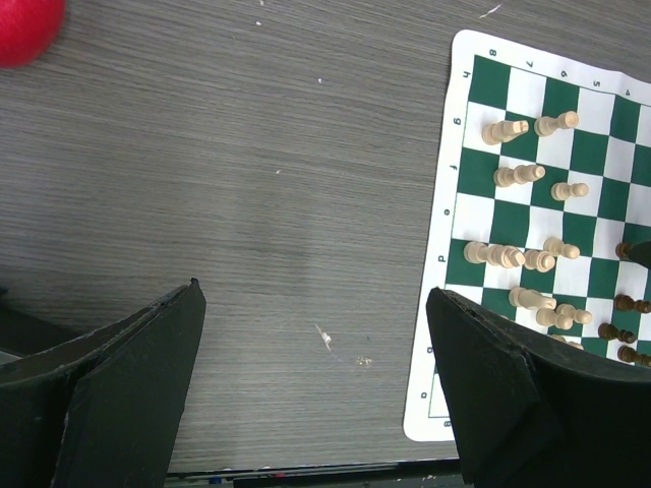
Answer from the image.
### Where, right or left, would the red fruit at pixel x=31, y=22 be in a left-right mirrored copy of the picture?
right

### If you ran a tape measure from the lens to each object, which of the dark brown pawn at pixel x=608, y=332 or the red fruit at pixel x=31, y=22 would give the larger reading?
the dark brown pawn

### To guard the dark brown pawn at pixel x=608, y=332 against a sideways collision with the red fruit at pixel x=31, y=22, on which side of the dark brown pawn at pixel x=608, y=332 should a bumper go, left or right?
left

